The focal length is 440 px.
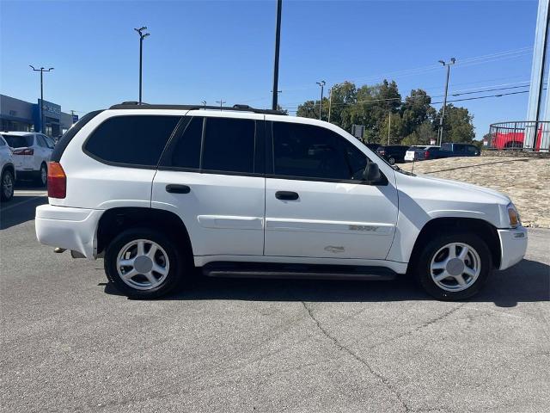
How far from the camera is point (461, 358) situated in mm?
3449

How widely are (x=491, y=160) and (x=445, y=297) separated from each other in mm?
14003

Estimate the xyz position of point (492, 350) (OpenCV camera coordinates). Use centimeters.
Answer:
(177, 117, 359)

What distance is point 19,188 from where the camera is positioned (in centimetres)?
1357

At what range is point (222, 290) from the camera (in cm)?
484

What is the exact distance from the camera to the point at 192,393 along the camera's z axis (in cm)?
289

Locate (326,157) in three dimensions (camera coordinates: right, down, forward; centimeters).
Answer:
(53, -50, 449)

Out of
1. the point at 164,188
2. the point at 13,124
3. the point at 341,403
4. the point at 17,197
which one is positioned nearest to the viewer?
the point at 341,403

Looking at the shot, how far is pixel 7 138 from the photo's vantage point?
12.8m

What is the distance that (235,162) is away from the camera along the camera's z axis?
4.45m

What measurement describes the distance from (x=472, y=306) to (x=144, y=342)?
3222 mm

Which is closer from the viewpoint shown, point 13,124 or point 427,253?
point 427,253

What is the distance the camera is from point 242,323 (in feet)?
13.1

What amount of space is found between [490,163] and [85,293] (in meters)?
15.0

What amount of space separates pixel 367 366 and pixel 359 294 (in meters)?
1.53

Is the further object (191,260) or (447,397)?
(191,260)

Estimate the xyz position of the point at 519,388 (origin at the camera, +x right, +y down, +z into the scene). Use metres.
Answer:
(1.67, 1.24, 3.03)

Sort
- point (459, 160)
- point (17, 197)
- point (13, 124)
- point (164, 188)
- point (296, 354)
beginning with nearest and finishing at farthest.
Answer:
point (296, 354) < point (164, 188) < point (17, 197) < point (459, 160) < point (13, 124)

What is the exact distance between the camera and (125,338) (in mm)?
3641

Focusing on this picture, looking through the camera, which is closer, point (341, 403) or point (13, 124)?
point (341, 403)

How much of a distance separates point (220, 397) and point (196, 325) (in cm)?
113

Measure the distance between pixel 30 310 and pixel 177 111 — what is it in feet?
7.82

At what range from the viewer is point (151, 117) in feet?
14.8
